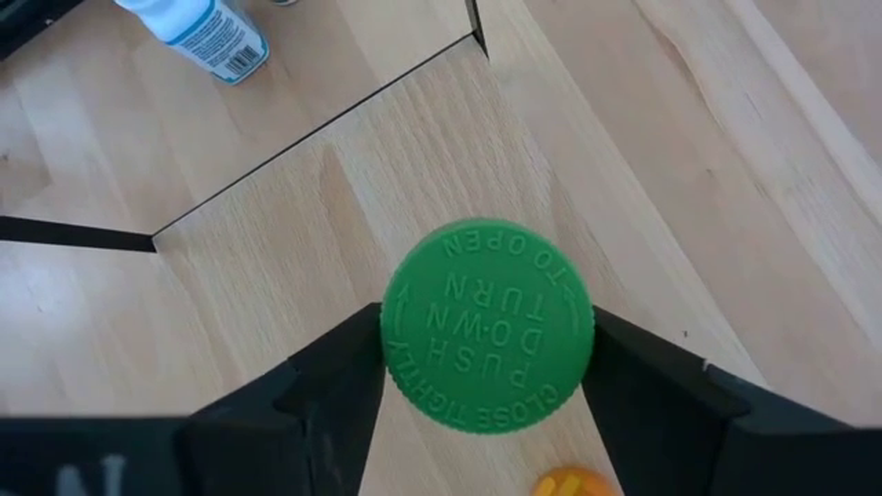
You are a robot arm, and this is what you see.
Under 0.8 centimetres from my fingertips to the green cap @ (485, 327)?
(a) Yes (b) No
(b)
